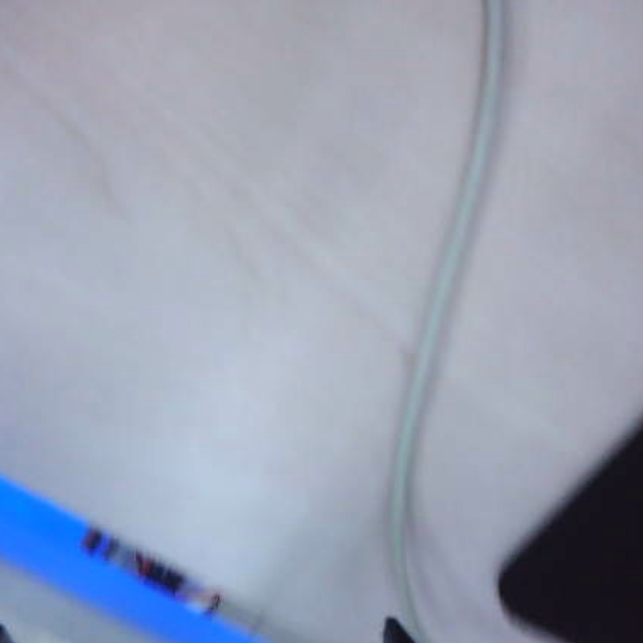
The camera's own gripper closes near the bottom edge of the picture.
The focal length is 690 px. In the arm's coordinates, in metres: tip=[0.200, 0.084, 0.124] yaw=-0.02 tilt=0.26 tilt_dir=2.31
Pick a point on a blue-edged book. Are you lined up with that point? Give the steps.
Blue-edged book: at (2, 511)
Going straight down, the gripper lands at: (308, 376)
Gap right in the image ≈ -0.097 m
Gap up in the image ≈ -0.056 m
Image right, in the arm's axes = (cos(yaw), sin(yaw)) = (cos(-0.02), sin(-0.02)) = (1.000, -0.020)
Image up, in the arm's axes = (-sin(yaw), cos(yaw)) = (0.020, 1.000)
Move = gap right × image right + gap up × image up = -0.097 × (1.000, -0.020) + (-0.056) × (0.020, 1.000) = (-0.098, -0.054) m
Goal = tip + move = (0.200, 0.084) + (-0.098, -0.054) = (0.102, 0.030) m
Distance to move = √((-0.098)² + (-0.054)²) = 0.112 m
Lined up (within 0.02 m)? 0.112 ≥ 0.02, so no
